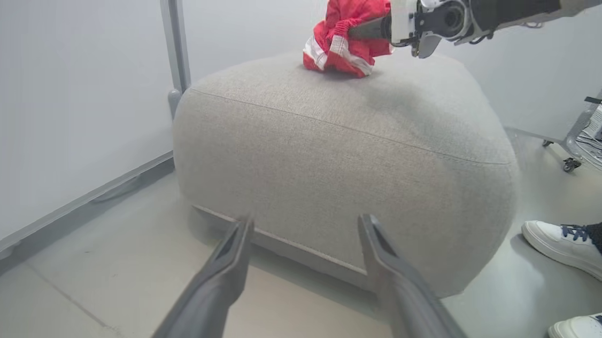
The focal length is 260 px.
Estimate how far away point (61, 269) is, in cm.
47.0
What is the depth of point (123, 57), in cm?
53.2
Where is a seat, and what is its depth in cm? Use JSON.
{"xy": [342, 160], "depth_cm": 33.2}
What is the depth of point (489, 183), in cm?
29.7
